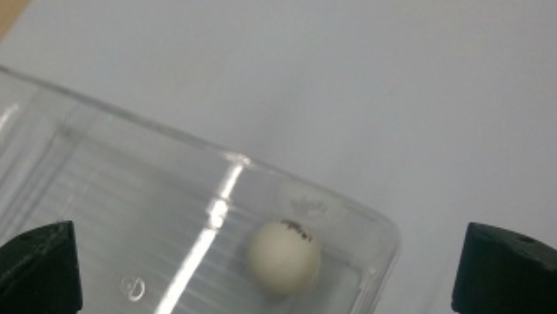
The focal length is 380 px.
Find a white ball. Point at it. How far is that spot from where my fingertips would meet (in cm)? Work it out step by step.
Where the fingertips would meet: pixel (265, 235), depth ≈ 11.4 cm
White ball: pixel (282, 256), depth ≈ 19.3 cm
Ahead = object depth - fingertip depth = 19.3 - 11.4 = 7.9 cm
Right of the fingertips ≈ 1.6 cm
Down from the fingertips ≈ 1.6 cm
Straight-line distance = √(ahead² + right² + down²) = √(7.9² + 1.6² + 1.6²) = 8.2 cm
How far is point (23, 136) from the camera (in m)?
0.32
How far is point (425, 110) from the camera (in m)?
0.25
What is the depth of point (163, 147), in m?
0.28
